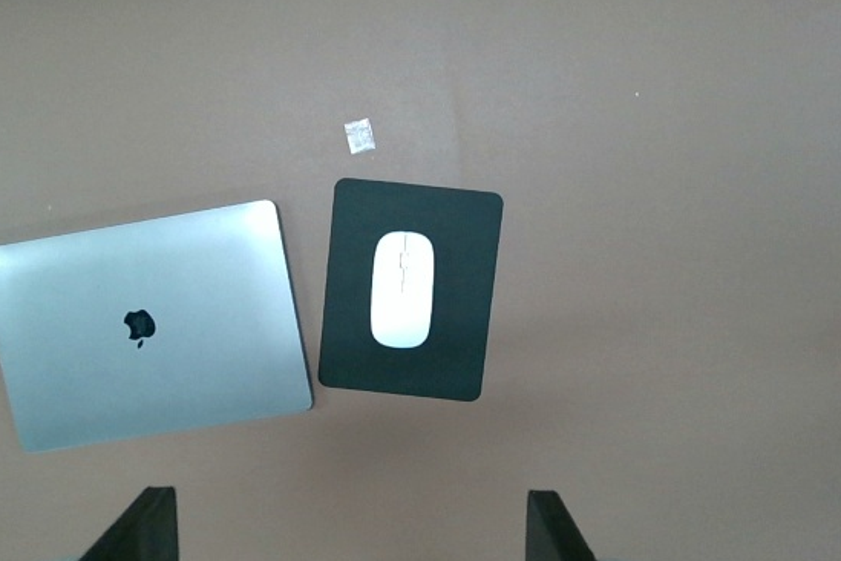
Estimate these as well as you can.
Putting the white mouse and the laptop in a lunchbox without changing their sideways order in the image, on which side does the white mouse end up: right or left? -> right
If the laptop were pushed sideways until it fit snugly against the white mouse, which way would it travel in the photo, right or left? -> right
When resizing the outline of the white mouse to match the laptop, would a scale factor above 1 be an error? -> no
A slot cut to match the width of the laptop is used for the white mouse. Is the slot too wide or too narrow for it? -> too wide
